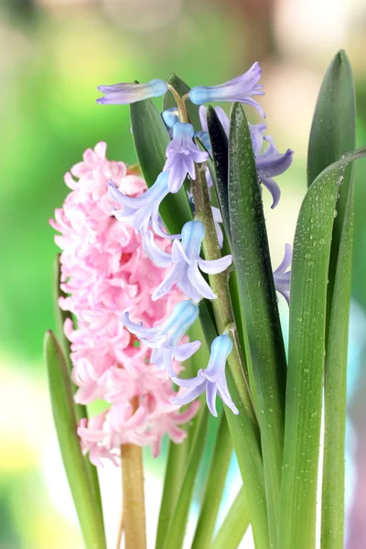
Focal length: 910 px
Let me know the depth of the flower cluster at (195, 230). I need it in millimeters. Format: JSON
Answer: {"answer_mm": 322}
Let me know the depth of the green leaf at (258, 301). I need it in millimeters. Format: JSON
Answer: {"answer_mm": 335}
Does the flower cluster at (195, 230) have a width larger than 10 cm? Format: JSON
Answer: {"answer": false}
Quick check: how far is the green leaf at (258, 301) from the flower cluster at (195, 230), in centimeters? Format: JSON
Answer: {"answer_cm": 3.7}
